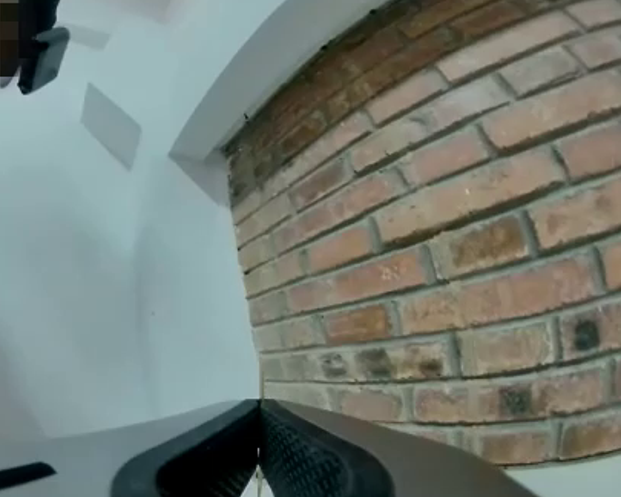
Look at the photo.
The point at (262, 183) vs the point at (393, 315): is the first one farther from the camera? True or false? true
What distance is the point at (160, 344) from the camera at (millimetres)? about 325 millimetres
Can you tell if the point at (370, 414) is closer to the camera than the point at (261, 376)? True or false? true
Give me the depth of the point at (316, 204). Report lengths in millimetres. about 391 millimetres
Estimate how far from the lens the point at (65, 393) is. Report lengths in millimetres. about 221 millimetres
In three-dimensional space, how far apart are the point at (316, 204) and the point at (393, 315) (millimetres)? about 210 millimetres
